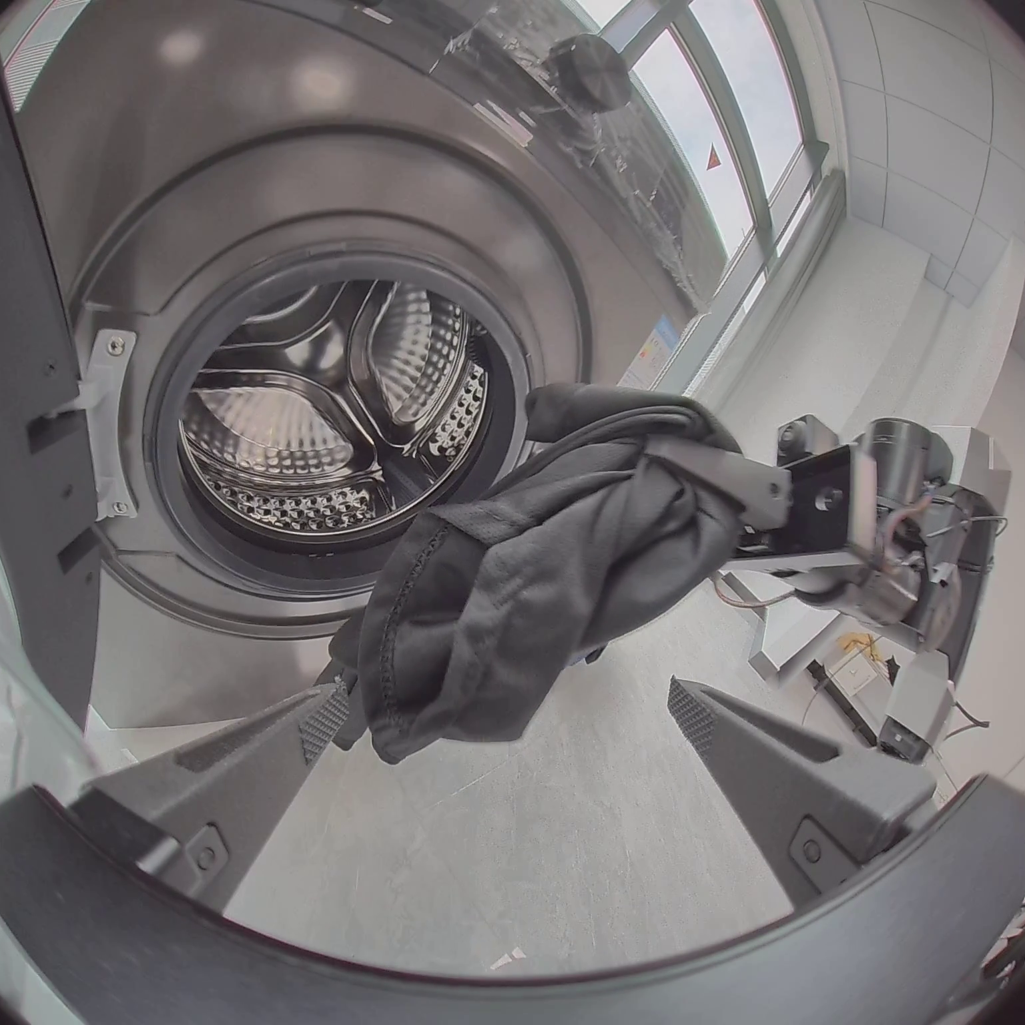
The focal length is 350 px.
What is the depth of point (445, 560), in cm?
12.6
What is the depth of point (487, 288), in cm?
22.0
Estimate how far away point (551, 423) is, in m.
0.168
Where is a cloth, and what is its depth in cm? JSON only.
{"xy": [494, 592], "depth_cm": 11.8}
